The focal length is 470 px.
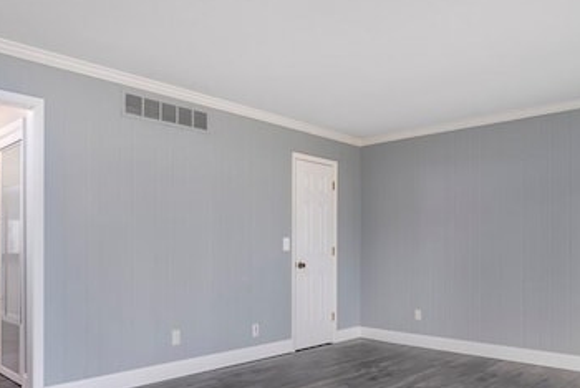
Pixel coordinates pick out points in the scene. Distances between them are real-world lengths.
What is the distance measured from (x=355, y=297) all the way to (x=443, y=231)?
5.03ft

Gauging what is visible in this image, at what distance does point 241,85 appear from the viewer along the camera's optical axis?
4.52 metres

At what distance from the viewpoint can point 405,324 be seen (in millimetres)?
5910

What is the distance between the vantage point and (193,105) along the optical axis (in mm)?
4818

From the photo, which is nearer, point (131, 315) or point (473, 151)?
point (131, 315)

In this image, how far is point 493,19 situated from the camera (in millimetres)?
3150

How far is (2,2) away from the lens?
3.09 metres

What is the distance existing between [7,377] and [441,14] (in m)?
4.81

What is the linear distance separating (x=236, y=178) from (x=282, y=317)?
169cm

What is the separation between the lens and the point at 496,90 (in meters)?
4.52

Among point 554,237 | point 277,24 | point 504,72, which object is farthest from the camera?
point 554,237

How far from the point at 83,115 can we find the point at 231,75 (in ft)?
4.13

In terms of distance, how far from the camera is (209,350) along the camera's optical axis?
4.67m

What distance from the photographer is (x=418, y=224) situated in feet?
19.5

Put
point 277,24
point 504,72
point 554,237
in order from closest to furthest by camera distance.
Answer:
point 277,24
point 504,72
point 554,237

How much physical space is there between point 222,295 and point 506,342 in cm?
314

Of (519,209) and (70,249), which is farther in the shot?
(519,209)

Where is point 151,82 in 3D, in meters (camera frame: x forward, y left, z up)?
(4.46, 1.23, 0.97)

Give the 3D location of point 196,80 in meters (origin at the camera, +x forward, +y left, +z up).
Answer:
(4.41, 0.82, 0.98)

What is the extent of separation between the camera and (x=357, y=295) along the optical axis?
21.0ft

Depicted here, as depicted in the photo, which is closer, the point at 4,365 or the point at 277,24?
the point at 277,24

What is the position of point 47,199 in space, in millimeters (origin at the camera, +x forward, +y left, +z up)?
(3788, 1882, -67)

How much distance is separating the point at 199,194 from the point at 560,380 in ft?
12.7
